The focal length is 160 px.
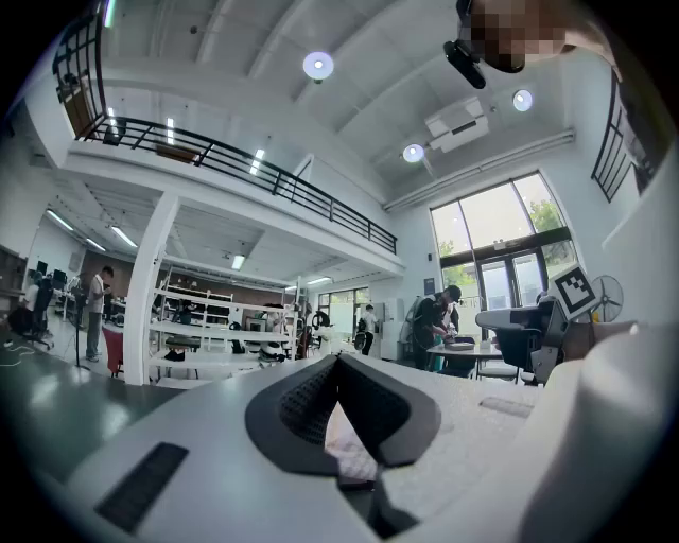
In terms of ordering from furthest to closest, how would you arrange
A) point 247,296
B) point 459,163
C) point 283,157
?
point 247,296, point 283,157, point 459,163

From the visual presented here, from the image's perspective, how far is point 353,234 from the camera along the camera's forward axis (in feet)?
10.721

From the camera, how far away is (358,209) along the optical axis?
4.257m

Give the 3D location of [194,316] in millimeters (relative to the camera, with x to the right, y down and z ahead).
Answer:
(-5364, 1626, 4827)

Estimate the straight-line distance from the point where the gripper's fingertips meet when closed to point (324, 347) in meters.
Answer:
0.985

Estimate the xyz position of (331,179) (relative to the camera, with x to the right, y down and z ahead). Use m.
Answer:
(-0.122, -2.439, 3.808)

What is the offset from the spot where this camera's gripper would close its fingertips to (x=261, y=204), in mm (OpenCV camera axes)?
(-1118, -1091, 2046)

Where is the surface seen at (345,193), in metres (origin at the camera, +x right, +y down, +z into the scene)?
(0.243, -2.163, 4.050)

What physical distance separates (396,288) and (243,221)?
4.201m

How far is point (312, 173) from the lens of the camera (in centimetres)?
344.1

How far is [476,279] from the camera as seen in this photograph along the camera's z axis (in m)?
3.237

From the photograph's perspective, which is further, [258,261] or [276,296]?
[276,296]

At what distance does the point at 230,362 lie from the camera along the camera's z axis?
5.893 ft

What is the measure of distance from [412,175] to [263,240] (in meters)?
5.125

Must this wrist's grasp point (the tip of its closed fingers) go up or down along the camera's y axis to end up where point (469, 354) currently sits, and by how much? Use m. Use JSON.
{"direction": "down", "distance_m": 0.735}

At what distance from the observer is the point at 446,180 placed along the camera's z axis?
353.2cm

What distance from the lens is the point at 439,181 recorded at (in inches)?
142.87

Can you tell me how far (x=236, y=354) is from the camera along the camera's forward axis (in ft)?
7.172

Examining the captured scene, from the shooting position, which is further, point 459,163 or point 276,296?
point 276,296

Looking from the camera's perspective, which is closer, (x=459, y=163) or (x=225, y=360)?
(x=225, y=360)

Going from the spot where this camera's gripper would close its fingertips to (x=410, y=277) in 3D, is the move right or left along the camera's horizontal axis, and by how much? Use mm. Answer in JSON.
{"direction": "right", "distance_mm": 2121}

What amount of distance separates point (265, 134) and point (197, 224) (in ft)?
11.473

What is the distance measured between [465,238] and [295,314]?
15.056 feet

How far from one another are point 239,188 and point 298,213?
0.974 metres

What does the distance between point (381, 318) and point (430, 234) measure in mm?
2831

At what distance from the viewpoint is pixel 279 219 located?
2337mm

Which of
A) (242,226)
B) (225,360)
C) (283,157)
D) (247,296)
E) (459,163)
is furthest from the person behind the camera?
(247,296)
